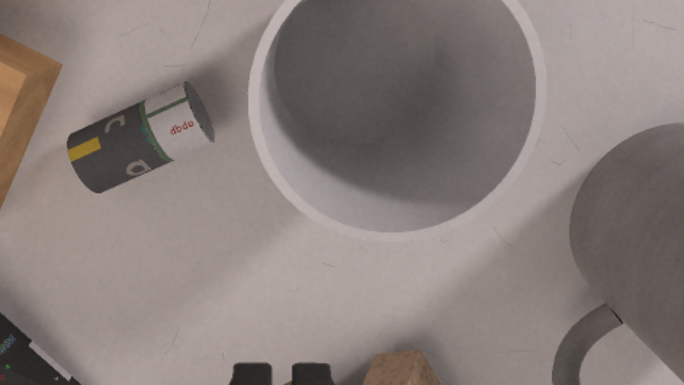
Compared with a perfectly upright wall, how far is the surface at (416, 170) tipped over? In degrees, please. 2°.
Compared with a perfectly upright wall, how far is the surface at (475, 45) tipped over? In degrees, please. 2°.
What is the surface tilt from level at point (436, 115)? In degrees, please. 87°.
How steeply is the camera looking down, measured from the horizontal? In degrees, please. 71°.
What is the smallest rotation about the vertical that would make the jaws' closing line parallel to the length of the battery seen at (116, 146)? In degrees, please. 25°.
